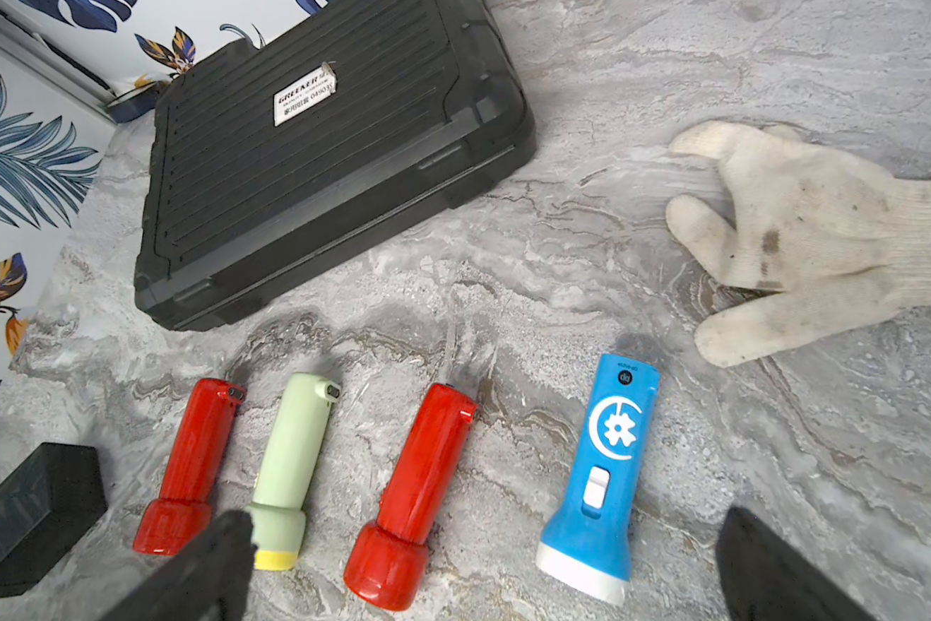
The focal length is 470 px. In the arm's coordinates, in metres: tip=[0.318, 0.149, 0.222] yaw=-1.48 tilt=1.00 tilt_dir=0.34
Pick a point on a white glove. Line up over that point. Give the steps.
White glove: pixel (865, 245)
Spot straight below the gripper: (614, 538)
Error right in the image ~ 0.153 m
Error up in the image ~ 0.137 m
Image right, in the arm's axes = (cos(yaw), sin(yaw)) = (cos(-1.48), sin(-1.48)) = (0.091, -0.996)
Image up, in the arm's axes = (-sin(yaw), cos(yaw)) = (0.996, 0.091)
Move = error right * image right + error up * image up = 0.153 * (0.091, -0.996) + 0.137 * (0.996, 0.091) = (0.150, -0.140) m
Goal = tip + move = (0.318, 0.149) + (0.150, -0.140) = (0.468, 0.009) m
Distance to move = sqrt(0.150**2 + (-0.140)**2) = 0.205 m
Lined up already (within 0.02 m)? 0.205 >= 0.02, so no
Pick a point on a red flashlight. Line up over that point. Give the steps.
Red flashlight: pixel (390, 554)
Spot straight below the gripper: (614, 538)
Error right in the image ~ -0.131 m
Error up in the image ~ -0.009 m
Image right, in the arm's axes = (cos(yaw), sin(yaw)) = (cos(-1.48), sin(-1.48)) = (0.091, -0.996)
Image up, in the arm's axes = (-sin(yaw), cos(yaw)) = (0.996, 0.091)
Move = error right * image right + error up * image up = -0.131 * (0.091, -0.996) + (-0.009) * (0.996, 0.091) = (-0.021, 0.130) m
Goal = tip + move = (0.318, 0.149) + (-0.021, 0.130) = (0.297, 0.279) m
Distance to move = sqrt((-0.021)**2 + 0.130**2) = 0.132 m
Lined up already (within 0.02 m)? 0.132 >= 0.02, so no
